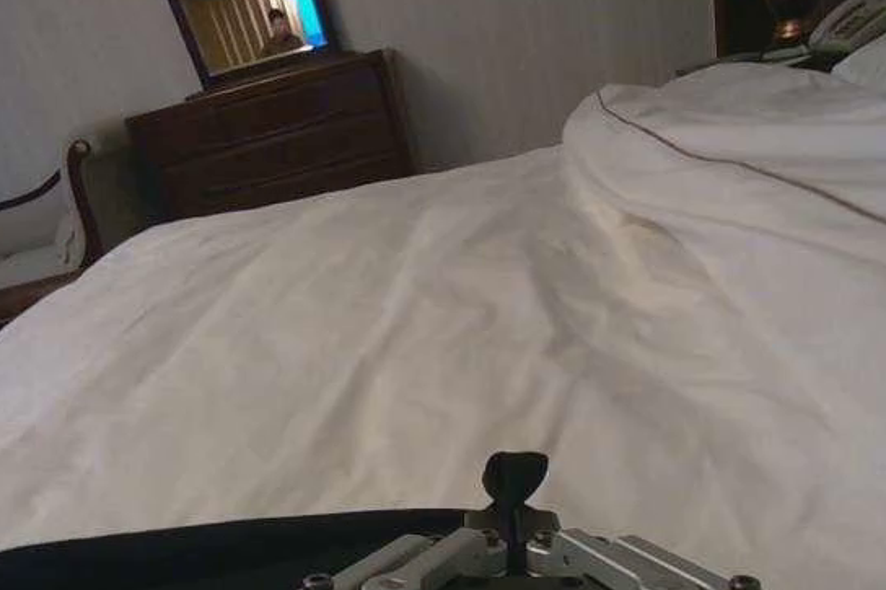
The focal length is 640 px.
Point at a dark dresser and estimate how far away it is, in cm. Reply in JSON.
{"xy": [310, 129], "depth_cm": 273.4}
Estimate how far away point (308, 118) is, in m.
2.714
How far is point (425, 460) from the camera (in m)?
0.465
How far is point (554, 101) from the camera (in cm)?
317.3
